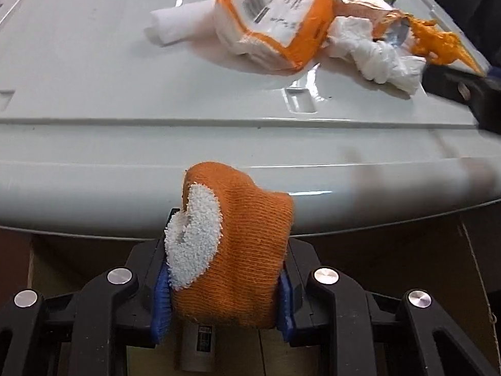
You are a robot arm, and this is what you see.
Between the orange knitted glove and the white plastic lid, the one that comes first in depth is the orange knitted glove.
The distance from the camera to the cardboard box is nine inches.
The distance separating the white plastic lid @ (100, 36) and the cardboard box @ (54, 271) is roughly eight inches.
